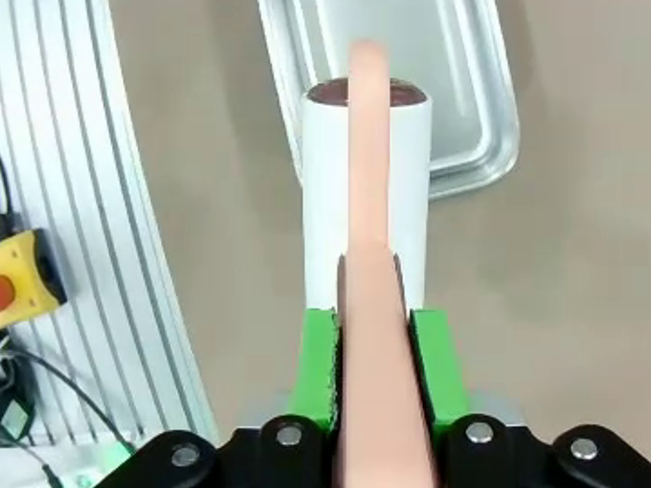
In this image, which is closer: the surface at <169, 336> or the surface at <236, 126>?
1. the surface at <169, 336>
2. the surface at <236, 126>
2.
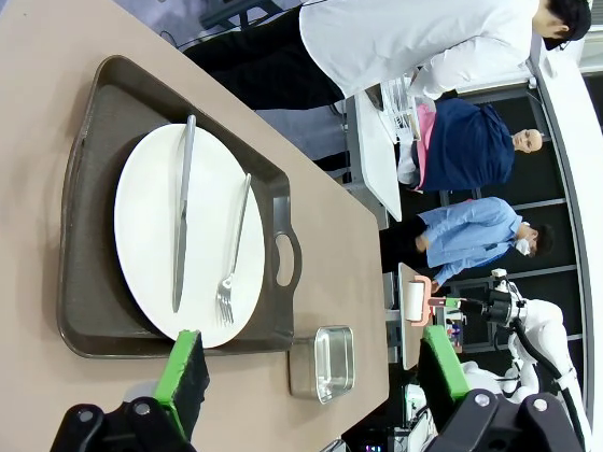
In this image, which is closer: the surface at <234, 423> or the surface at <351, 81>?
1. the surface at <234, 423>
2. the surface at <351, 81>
1.
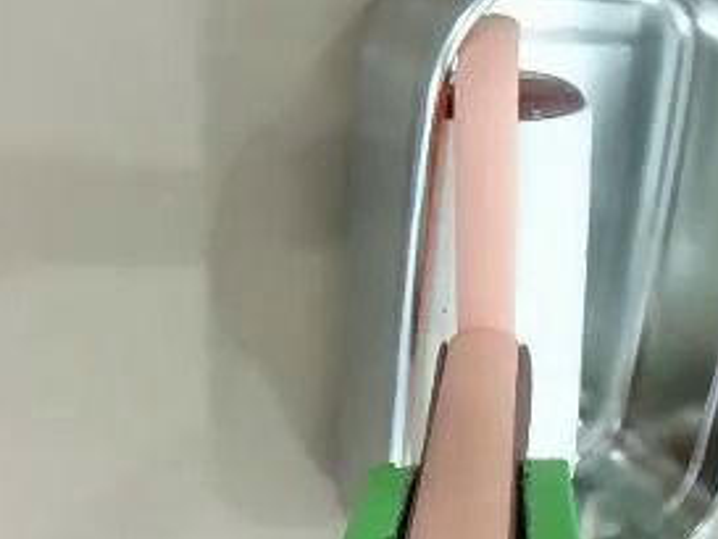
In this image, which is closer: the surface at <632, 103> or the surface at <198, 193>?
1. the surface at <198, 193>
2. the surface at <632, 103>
1.
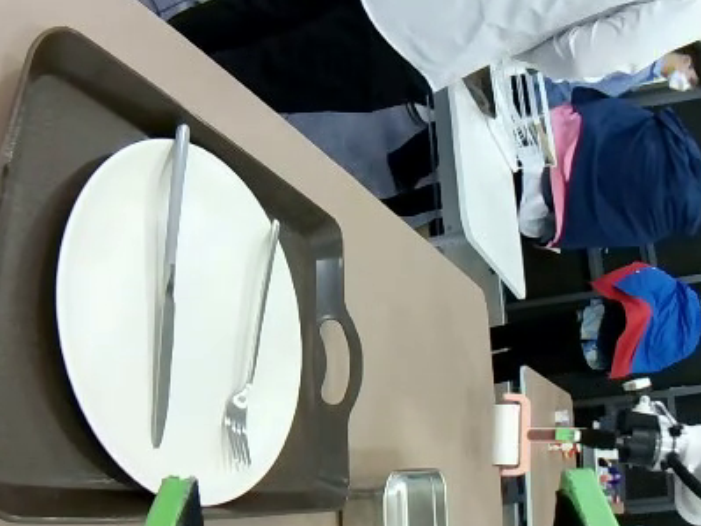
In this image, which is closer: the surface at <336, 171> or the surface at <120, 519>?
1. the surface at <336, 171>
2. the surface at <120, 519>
2.
